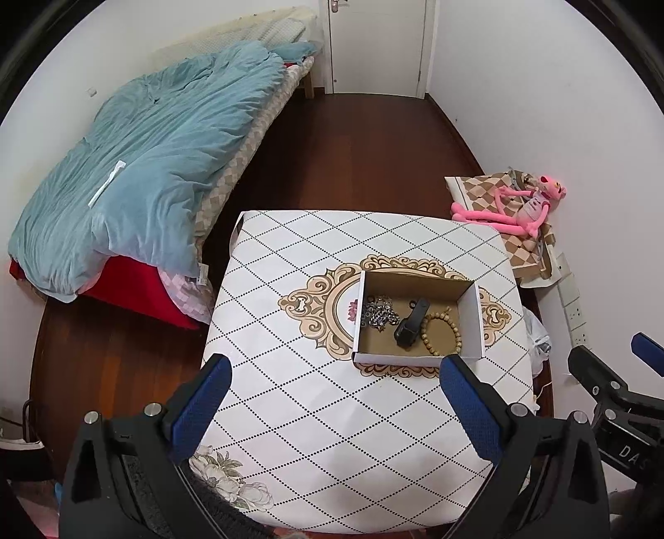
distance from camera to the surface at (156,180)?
~39.0 cm

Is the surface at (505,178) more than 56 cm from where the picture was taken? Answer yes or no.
yes

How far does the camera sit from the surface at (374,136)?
~145.9 cm

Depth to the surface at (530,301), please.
~78.9 cm

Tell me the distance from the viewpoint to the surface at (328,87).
~184.5 cm

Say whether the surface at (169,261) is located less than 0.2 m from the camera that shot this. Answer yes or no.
no

